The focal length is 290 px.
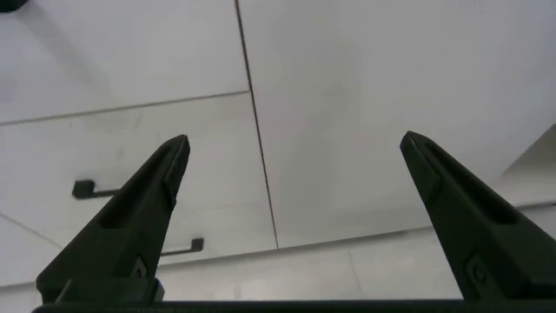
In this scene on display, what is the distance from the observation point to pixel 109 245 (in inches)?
2.88

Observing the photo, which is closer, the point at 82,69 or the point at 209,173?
the point at 82,69

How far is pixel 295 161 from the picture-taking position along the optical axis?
338mm

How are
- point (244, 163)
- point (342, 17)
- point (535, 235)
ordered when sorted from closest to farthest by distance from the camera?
1. point (535, 235)
2. point (342, 17)
3. point (244, 163)

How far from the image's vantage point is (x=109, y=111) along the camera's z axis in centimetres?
23.8

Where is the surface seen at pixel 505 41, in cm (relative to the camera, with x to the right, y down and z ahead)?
(18.7, -9.9, 23.3)

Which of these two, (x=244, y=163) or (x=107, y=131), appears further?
(x=244, y=163)

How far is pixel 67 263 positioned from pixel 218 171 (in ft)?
0.888

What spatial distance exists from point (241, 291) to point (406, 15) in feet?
2.096

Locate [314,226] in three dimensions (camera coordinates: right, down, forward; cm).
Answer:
(6.8, 11.8, 52.0)

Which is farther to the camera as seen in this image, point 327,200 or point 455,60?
point 327,200

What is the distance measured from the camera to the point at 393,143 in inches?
13.09

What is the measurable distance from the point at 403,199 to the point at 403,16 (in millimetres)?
341

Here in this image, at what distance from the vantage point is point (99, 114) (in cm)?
24.0

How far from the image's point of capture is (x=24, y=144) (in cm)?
26.1

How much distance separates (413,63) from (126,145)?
0.275m

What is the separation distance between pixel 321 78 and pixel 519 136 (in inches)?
12.11

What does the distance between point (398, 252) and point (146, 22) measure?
0.716m

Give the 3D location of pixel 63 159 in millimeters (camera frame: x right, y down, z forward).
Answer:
(-215, -2, 286)

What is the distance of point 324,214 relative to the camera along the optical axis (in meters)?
0.480

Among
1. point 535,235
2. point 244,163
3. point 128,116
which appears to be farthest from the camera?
point 244,163

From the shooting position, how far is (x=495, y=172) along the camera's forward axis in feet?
1.469

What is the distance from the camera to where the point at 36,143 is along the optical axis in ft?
0.854
